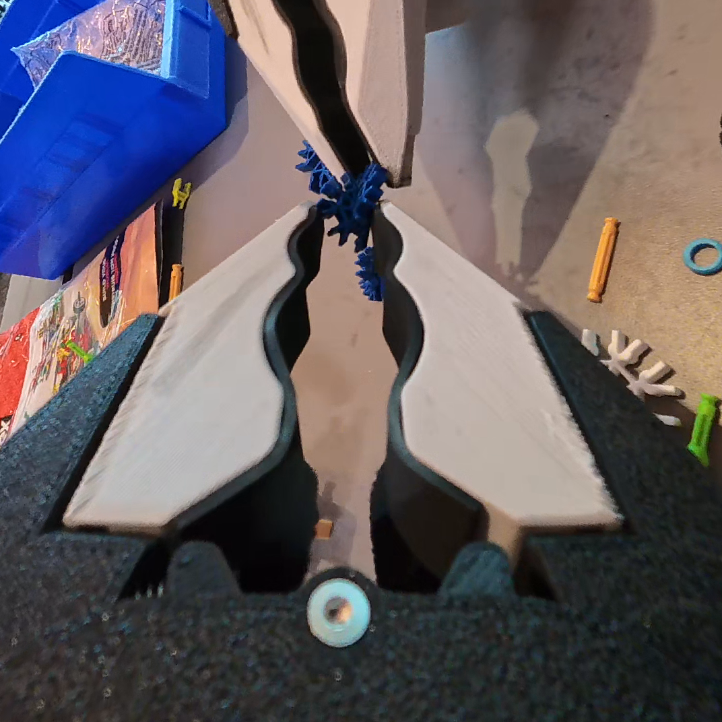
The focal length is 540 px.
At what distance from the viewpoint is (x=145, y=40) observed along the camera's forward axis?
0.349 meters

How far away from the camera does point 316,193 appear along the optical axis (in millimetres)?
256

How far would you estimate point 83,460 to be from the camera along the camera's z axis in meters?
0.072

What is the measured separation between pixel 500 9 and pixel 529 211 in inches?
3.64

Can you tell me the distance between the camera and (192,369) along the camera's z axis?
0.278 ft

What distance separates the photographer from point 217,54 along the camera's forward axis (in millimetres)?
332

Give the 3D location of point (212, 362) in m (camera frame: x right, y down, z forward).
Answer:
(-0.023, 0.000, 0.086)

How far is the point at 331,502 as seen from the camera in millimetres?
222

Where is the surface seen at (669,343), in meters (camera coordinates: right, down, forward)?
(0.082, -0.006, 0.149)

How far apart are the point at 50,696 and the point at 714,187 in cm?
17.2

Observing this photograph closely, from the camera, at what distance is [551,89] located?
18.0 cm

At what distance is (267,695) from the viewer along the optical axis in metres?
0.052

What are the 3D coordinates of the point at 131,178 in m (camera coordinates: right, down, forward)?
(-0.161, -0.128, 0.358)

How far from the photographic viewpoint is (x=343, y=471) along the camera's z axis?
0.719ft
